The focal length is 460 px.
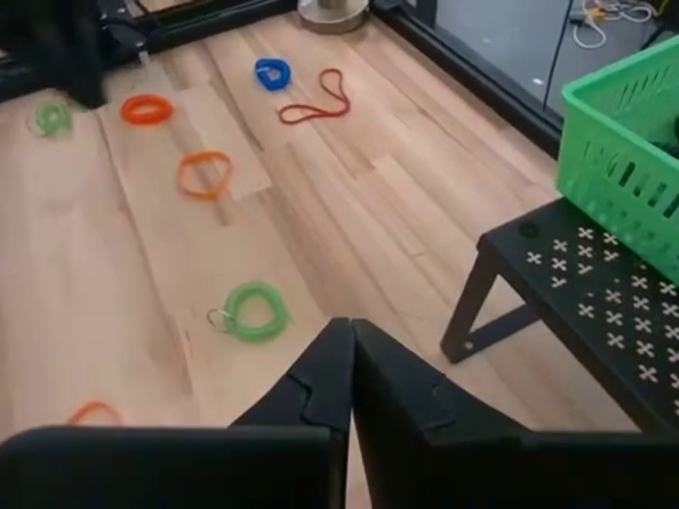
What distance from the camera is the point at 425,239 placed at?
1.314 ft

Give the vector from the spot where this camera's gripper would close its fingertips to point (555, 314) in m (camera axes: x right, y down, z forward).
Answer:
(0.089, 0.007, 0.094)

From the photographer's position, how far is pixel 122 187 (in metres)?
0.449

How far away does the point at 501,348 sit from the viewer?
34.0 centimetres

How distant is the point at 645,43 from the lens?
204.1 cm

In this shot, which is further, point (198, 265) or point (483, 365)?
point (198, 265)

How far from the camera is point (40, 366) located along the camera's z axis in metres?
0.336

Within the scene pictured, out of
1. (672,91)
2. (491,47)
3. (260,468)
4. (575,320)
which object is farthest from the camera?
(491,47)

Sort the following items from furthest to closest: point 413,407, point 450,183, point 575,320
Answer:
1. point 450,183
2. point 575,320
3. point 413,407

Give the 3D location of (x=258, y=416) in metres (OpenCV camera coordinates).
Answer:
(-0.011, 0.022, 0.061)

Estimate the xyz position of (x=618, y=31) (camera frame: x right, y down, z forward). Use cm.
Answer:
(124.7, -99.7, 211.1)

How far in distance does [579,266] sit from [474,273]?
5.1 cm

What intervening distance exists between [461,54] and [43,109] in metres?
0.503

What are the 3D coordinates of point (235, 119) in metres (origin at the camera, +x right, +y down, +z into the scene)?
(-0.117, -0.151, 0.507)

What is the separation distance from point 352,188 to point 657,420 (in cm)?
30.9

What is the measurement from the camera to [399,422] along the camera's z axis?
67mm

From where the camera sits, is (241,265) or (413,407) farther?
(241,265)

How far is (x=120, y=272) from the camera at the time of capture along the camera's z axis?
38.6 cm

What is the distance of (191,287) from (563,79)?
1995mm

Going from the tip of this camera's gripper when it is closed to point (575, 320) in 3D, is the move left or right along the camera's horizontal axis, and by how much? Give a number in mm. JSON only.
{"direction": "right", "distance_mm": 96}

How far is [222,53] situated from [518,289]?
0.521m

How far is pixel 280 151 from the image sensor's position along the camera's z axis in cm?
47.3

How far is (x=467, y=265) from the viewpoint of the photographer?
0.385 m

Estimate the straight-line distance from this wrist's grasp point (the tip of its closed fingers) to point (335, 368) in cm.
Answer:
3.3

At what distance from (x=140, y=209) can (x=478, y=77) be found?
388mm

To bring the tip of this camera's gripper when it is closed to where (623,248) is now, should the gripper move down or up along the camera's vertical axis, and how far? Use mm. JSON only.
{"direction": "up", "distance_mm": 22}

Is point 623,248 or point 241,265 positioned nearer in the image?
point 623,248
